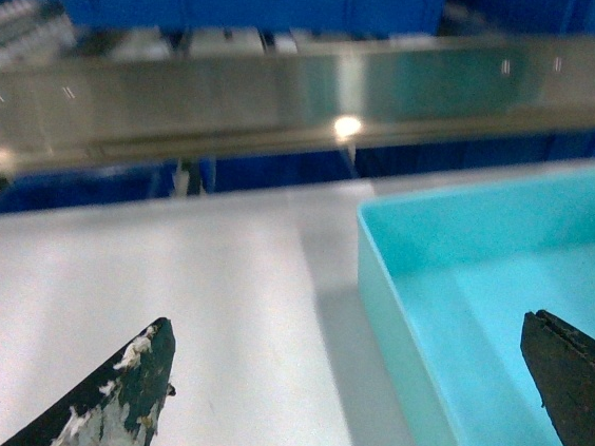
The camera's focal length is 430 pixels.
**Question:** What is the distance between the surface at 349,282 and the surface at 243,361, measured point to point? Tell me briefly.
**Answer:** Best guess: 5.0 in.

**Question:** What is the distance between the surface at 233,279 and the surface at 204,113, measured point to point? Tell me briefly.
**Answer:** Best guess: 6.4 in.

**Question:** What is the distance between the surface at 382,304 and the surface at 193,16, measured point to point? Tell me briefly.
**Answer:** Best guess: 15.9 in.

